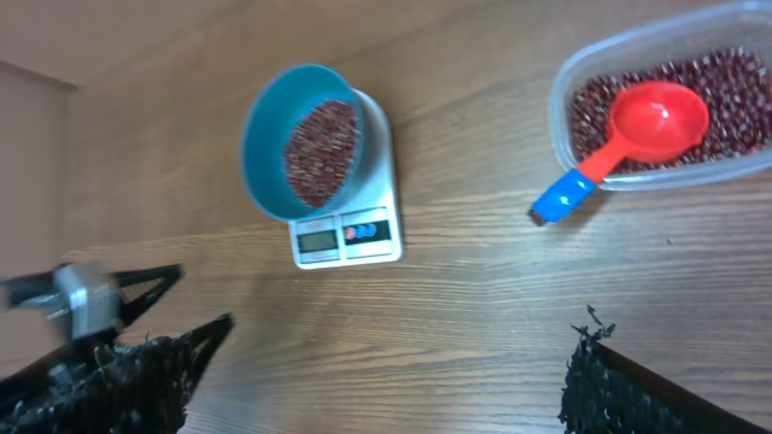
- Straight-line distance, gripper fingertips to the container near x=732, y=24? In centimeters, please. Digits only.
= 35.4
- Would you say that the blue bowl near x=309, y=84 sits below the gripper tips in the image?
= no
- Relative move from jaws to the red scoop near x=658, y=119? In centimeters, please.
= right: 21.2, up: 1.4, forward: 23.4
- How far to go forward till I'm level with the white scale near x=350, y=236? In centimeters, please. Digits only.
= 34.8
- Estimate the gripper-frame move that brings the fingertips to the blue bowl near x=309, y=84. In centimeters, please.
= left: 8.6, up: 2.2, forward: 39.2
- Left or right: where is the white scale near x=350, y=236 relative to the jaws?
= left
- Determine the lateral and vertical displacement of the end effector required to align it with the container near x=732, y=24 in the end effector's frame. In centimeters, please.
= right: 24.9, up: 8.0
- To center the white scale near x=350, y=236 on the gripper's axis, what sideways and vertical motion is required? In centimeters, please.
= left: 4.2, down: 14.9
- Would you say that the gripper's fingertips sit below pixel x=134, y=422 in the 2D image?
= no
